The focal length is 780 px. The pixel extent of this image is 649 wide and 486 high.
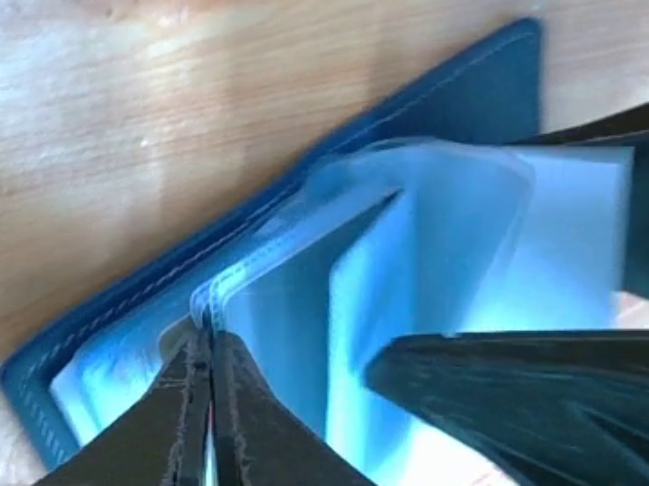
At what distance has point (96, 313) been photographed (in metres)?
0.145

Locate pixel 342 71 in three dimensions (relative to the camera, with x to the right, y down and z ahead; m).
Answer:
(0.003, -0.037, 0.170)

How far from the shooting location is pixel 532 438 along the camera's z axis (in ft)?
0.501

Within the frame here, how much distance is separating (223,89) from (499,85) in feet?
0.279

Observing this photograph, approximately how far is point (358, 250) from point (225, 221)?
0.029 metres

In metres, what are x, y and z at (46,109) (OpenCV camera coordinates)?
(-0.046, -0.022, 0.125)

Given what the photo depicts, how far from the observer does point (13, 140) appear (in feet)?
0.403

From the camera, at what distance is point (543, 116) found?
0.236 m

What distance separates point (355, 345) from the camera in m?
0.172

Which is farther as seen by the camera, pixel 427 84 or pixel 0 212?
pixel 427 84

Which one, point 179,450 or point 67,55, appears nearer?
point 179,450

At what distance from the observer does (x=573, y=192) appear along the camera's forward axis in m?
0.169

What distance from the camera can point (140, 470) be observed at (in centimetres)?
8.0

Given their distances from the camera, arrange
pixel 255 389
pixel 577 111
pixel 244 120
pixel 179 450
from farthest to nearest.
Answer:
pixel 577 111
pixel 244 120
pixel 255 389
pixel 179 450

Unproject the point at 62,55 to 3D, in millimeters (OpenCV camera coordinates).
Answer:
(-43, -31, 123)

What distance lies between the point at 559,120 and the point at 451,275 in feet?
0.305

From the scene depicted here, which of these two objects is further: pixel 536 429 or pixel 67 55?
pixel 536 429

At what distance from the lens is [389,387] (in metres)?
0.158

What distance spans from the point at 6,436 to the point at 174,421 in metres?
0.068

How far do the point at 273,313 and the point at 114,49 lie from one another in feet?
0.205

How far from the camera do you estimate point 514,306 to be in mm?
169

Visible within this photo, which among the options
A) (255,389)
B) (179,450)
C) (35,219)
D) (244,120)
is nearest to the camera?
(179,450)
